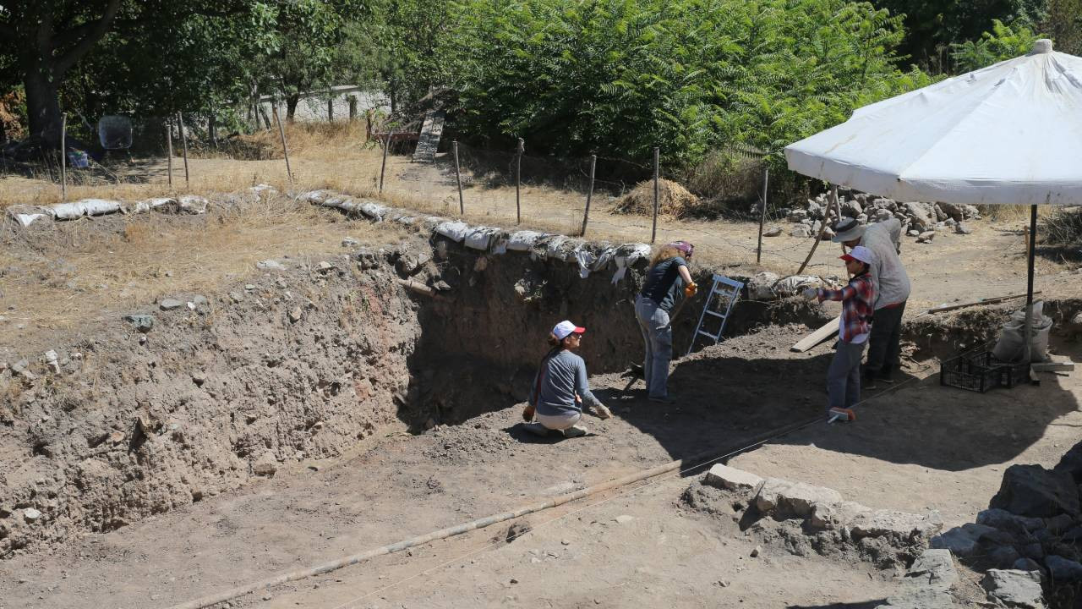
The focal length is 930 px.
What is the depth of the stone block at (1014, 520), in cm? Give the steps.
Endpoints: (978, 513), (1042, 528)
Actual size ≈ 38.1 cm
Apparent size = √((1042 − 978)² + (528 − 513)²) = 66 px
Distance = focal length × actual size ÷ apparent size = 930 × 38.1 ÷ 66 = 536.9 cm
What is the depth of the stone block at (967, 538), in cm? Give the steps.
Endpoints: (932, 547), (995, 528)
Actual size ≈ 36.7 cm
Apparent size = √((995 − 932)² + (547 − 528)²) = 66 px
Distance = focal length × actual size ÷ apparent size = 930 × 36.7 ÷ 66 = 517.1 cm
